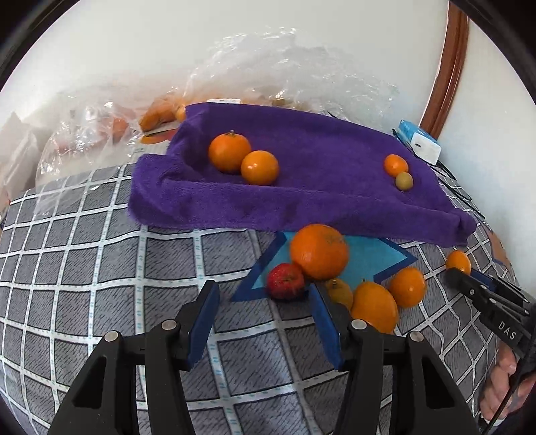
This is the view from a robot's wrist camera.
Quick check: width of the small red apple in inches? 0.9
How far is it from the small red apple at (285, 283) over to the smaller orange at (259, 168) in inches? 3.9
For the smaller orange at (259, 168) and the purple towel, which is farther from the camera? purple towel
